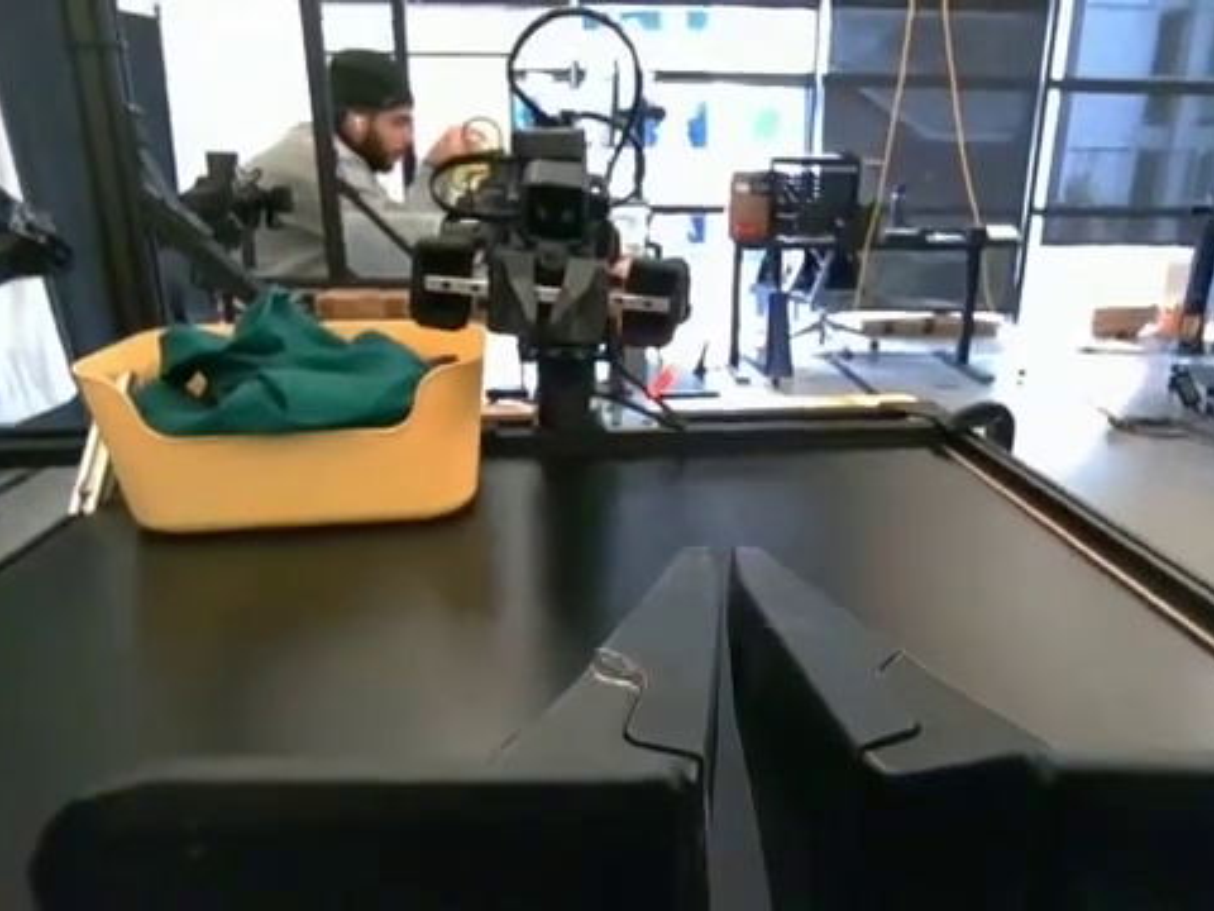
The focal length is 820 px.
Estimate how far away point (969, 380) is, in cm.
419.6
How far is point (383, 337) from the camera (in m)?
0.656
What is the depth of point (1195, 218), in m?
4.398
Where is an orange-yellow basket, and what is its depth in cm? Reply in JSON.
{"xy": [309, 456], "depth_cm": 55.0}
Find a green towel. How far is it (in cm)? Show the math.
Position in the image: (287, 368)
Endpoints: (159, 365), (420, 357)
Span in pixels = sqrt((420 - 159)^2 + (365 - 357)^2) = 261 px
True span ≈ 18.6 cm
Depth = focal length * true span / span in pixels = 820 * 18.6 / 261 = 58.4 cm
